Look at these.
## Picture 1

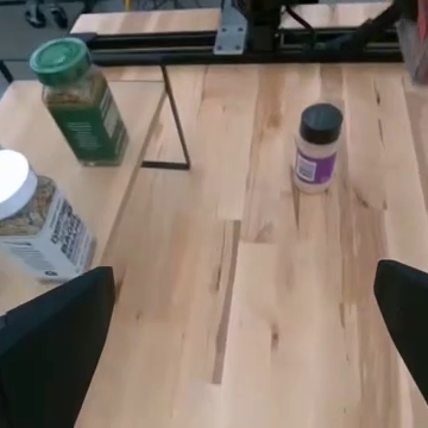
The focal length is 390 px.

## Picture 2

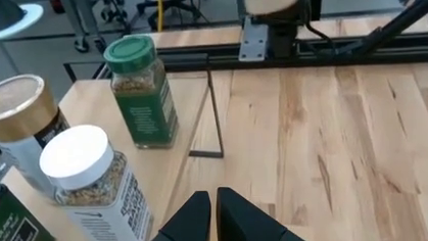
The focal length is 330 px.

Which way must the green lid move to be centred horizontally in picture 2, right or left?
right
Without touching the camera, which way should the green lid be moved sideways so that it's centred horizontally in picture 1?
right
